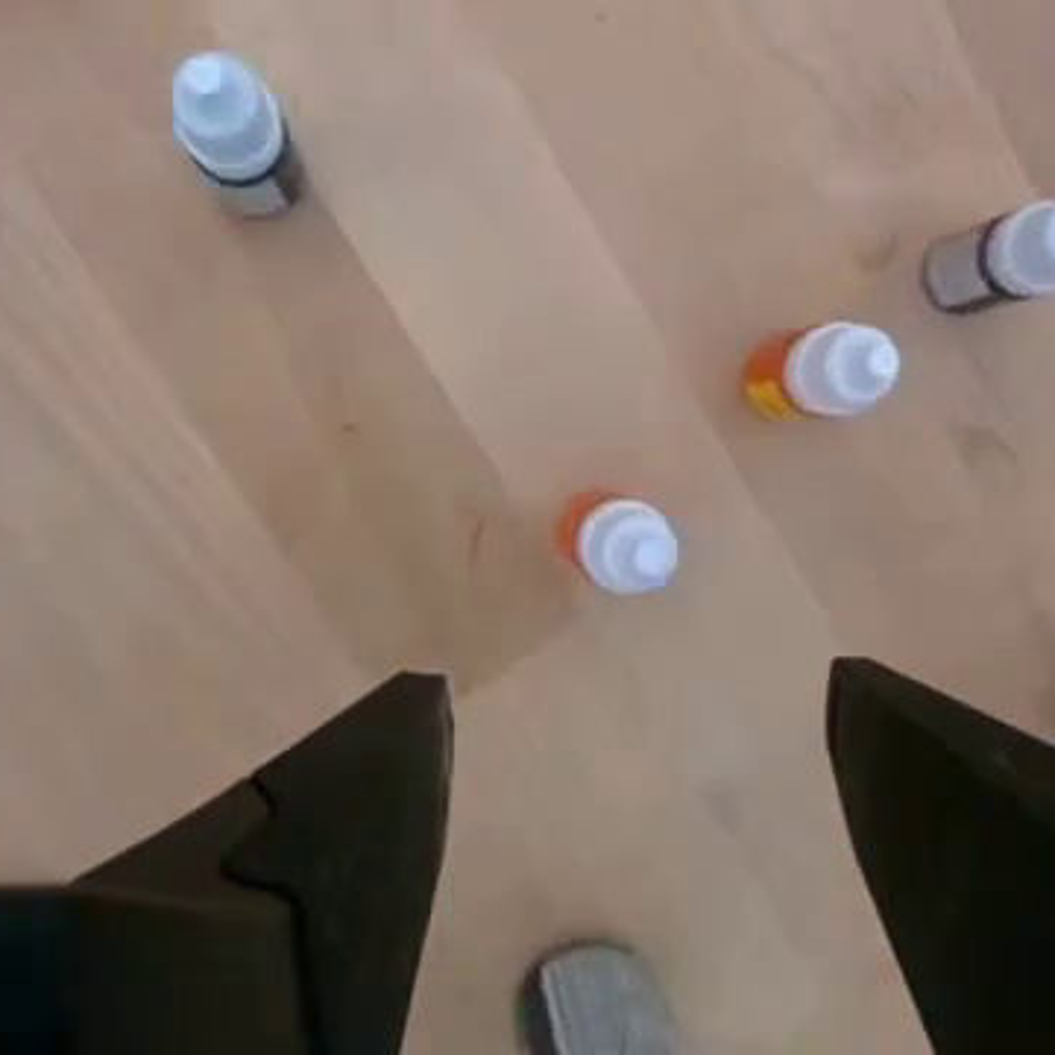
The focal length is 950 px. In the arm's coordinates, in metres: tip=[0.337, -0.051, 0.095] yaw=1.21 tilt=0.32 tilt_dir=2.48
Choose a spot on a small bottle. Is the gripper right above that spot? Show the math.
Small bottle: pixel (1021, 259)
Going straight down, the gripper lands at: (556, 590)
Error right in the picture ≈ 0.088 m
Error up in the picture ≈ 0.068 m
Picture right, in the arm's axes = (cos(yaw), sin(yaw)) = (cos(1.21), sin(1.21)) = (0.353, 0.936)
Picture up, in the arm's axes = (-sin(yaw), cos(yaw)) = (-0.936, 0.353)
Move = error right * picture right + error up * picture up = 0.088 * (0.353, 0.936) + 0.068 * (-0.936, 0.353) = (-0.033, 0.106) m
Target = tip + move = (0.337, -0.051) + (-0.033, 0.106) = (0.304, 0.055) m
Length of the move = sqrt((-0.033)^2 + 0.106^2) = 0.111 m
Lined up (within 0.02 m)? 0.111 >= 0.02, so no
